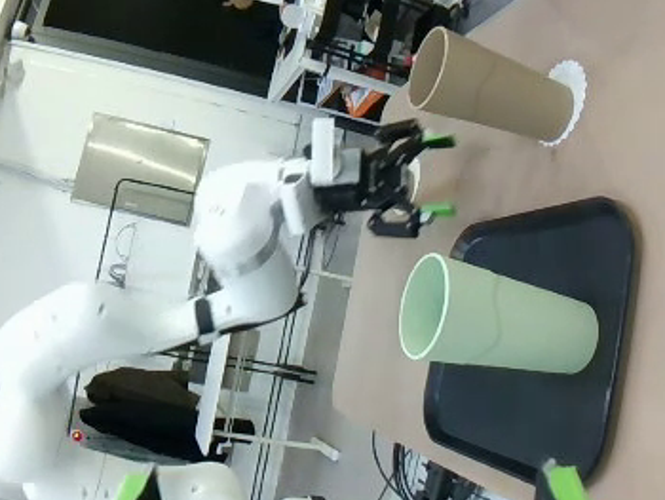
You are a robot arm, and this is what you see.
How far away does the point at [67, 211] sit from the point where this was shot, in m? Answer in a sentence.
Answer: The distance between the lens and the point at [67, 211] is 4.186 metres.
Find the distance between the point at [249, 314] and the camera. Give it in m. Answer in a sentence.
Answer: The point at [249, 314] lies at roughly 0.848 metres from the camera.
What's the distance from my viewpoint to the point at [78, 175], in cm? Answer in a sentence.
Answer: Along the camera's viewing axis, the point at [78, 175] is 422.7 centimetres out.
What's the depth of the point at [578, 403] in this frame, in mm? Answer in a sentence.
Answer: From where the picture was taken, the point at [578, 403] is about 571 millimetres away.
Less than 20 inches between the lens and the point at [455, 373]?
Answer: no
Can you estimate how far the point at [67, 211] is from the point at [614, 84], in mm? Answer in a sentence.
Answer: A string stretched from the point at [614, 84] to the point at [67, 211] would measure 4082 millimetres.
